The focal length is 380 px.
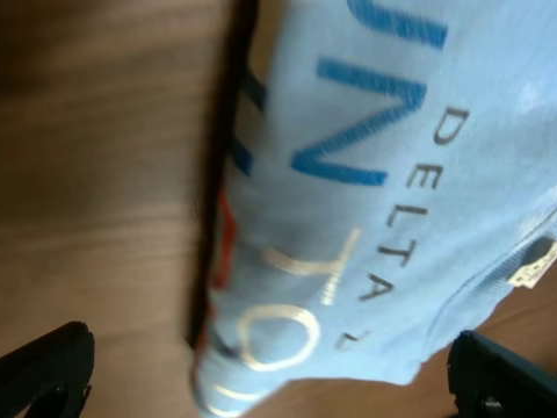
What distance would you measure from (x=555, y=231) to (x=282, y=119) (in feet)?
0.444

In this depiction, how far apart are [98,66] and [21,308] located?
111 mm

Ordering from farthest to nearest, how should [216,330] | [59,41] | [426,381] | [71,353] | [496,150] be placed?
[426,381]
[216,330]
[496,150]
[59,41]
[71,353]

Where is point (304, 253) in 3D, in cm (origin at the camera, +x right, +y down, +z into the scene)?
(0.9, 1.5, 12.4)

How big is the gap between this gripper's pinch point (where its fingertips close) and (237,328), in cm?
5.0

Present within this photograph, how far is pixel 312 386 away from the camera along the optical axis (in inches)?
11.50

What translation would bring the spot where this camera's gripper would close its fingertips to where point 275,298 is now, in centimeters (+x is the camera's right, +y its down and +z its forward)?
(0.1, -0.3, 3.5)

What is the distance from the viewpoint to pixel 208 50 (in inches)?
4.96

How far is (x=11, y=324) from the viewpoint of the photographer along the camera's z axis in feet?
0.532

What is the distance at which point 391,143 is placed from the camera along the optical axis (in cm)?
11.0

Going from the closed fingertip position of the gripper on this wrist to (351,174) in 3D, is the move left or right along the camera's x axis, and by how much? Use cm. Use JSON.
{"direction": "right", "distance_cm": 2.4}

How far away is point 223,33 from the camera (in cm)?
12.5

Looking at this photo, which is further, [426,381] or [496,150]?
[426,381]

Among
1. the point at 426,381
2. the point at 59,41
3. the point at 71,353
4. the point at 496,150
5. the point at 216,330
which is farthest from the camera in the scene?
the point at 426,381

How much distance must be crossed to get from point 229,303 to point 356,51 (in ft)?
0.313

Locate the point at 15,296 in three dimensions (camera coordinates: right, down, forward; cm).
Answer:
(-11.0, 3.7, 15.5)

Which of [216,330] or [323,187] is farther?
[216,330]

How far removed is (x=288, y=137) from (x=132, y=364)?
0.167m

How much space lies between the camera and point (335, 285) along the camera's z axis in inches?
5.26

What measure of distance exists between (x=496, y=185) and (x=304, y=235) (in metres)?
0.074

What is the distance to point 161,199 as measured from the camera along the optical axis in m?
0.152

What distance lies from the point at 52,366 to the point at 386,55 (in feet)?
0.348

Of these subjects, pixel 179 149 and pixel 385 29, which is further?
pixel 179 149

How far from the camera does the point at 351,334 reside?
0.151m

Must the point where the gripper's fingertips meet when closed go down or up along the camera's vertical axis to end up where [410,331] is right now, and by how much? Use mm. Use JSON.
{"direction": "down", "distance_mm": 21}

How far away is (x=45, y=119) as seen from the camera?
0.395 ft

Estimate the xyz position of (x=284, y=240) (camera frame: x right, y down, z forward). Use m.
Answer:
(0.002, 0.010, 0.121)
